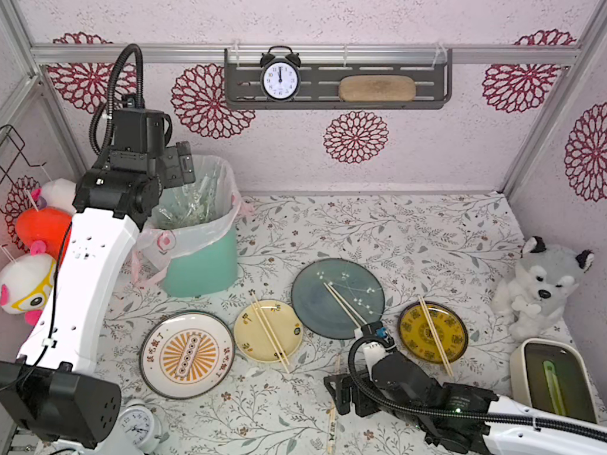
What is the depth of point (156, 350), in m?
0.935
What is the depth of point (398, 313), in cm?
99.2
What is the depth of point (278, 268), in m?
1.085
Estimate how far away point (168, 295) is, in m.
1.029
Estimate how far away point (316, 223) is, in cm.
118.0
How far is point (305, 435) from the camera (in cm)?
83.4
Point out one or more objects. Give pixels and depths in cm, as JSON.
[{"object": "yellow black patterned plate", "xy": [415, 333], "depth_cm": 96.3}, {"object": "dark green glass plate", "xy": [316, 308], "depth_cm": 99.5}]
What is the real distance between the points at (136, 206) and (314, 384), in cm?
56.2
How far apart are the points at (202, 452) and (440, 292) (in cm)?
63.3
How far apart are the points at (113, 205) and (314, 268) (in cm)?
63.3
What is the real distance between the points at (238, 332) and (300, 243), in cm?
29.2
